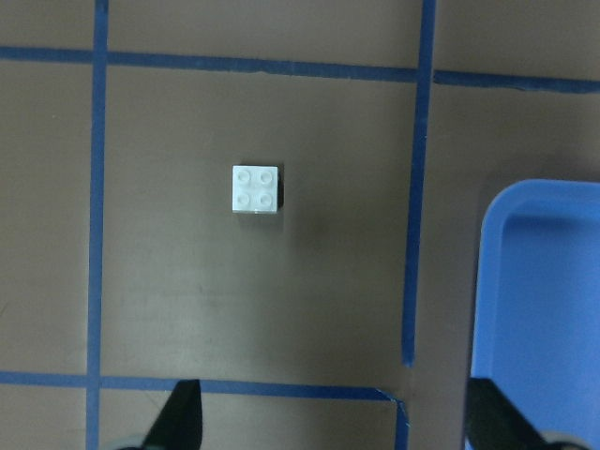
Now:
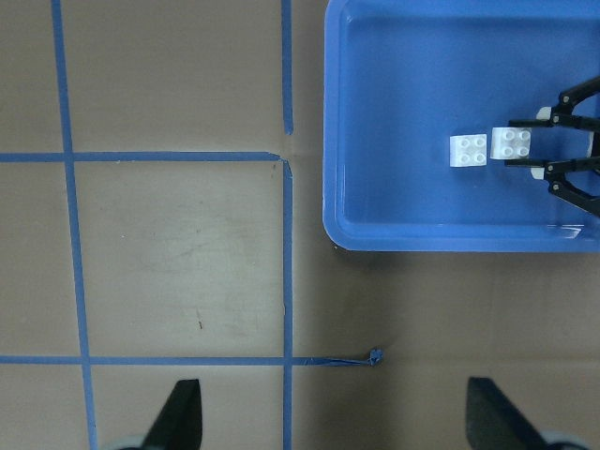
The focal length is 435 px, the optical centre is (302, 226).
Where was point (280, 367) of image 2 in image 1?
out of view
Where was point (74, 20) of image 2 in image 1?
[121, 201]
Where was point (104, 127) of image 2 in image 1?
[149, 346]
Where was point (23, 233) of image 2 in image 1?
out of view
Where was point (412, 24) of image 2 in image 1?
[585, 229]
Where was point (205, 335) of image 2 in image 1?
out of view
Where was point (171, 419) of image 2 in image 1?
on the gripper
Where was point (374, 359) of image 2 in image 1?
out of view
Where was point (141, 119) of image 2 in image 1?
[202, 337]
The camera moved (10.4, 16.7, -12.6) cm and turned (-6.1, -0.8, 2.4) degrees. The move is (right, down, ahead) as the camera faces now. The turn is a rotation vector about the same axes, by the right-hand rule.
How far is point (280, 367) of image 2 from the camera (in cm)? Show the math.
Match in image 1: out of view, so can't triangulate
Estimated depth ≈ 51.3 cm
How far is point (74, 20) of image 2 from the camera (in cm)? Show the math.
Match in image 1: (121, 201)
Lens distortion: small
With the camera's turn undone = (121, 201) rotated by (6.1, 0.8, -2.4) degrees = (124, 162)
Disparity in y = 162 - 20 = 142 px
Pixels from centre = 162 - 226 = -64 px
Depth = (focal length · move down - pixels from centre · move ahead) / disparity = (435 · 16.7 - (-64) · (-12.6)) / 142 = (7264.5 - 806.4) / 142 = 6458.1 / 142 = 45.5 cm
